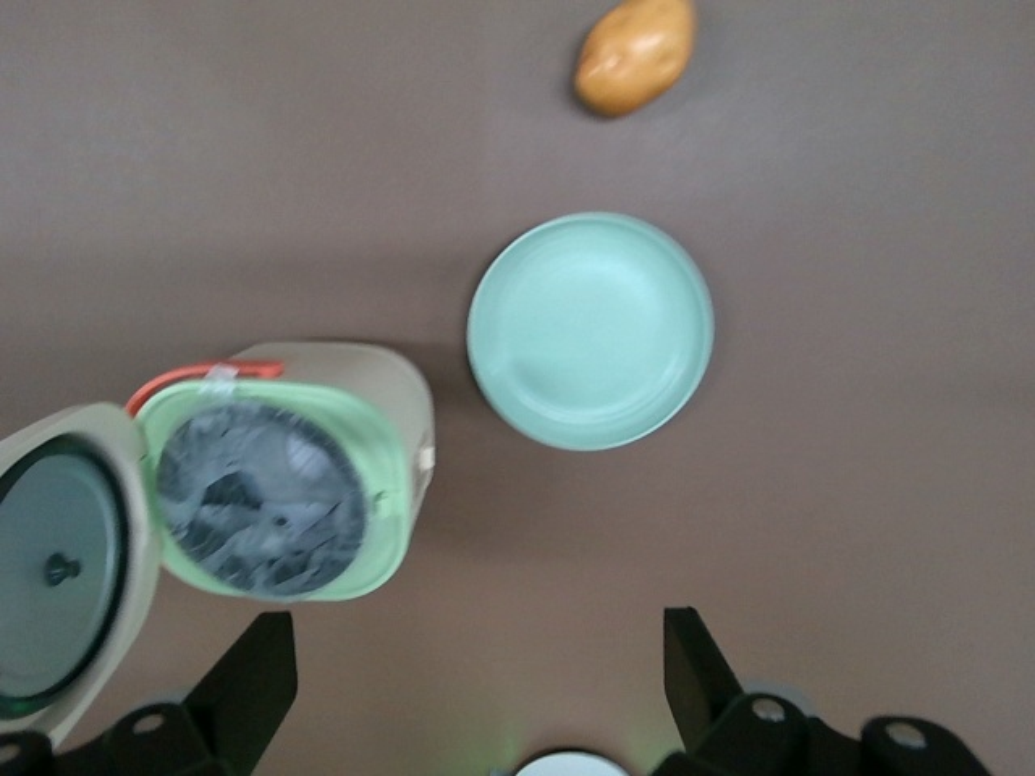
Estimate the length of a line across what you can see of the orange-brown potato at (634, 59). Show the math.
True span: about 7.9 cm
Opposite edges: (578, 59), (689, 59)
Span in pixels = 689 - 578 = 111 px
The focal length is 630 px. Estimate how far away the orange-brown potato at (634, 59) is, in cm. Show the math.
Depth = focal length * true span / span in pixels = 630 * 7.9 / 111 = 44.8 cm
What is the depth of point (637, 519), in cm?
59.0
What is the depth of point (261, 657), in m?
0.120
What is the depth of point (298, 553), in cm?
40.7
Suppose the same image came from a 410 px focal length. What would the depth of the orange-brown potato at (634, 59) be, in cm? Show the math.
Depth = focal length * true span / span in pixels = 410 * 7.9 / 111 = 29.2 cm
